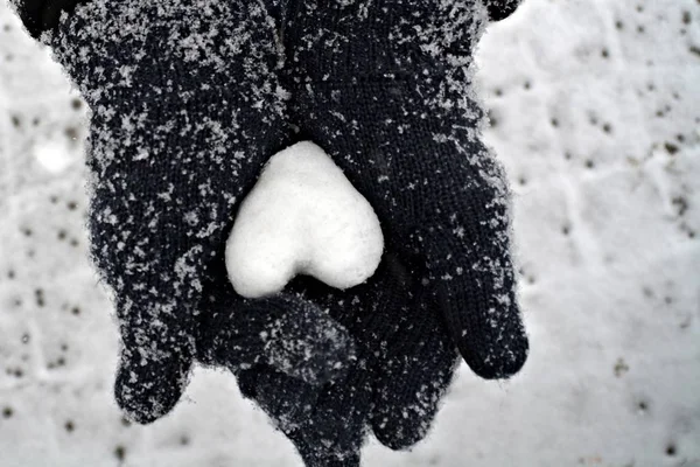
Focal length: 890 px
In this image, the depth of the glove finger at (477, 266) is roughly 266 millimeters.
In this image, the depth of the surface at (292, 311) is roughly 263 millimeters.
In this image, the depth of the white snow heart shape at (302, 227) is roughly 275 millimeters.
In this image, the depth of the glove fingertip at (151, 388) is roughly 277 millimeters.
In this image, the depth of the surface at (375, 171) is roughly 280 millimeters.
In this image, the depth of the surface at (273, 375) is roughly 270 millimeters.
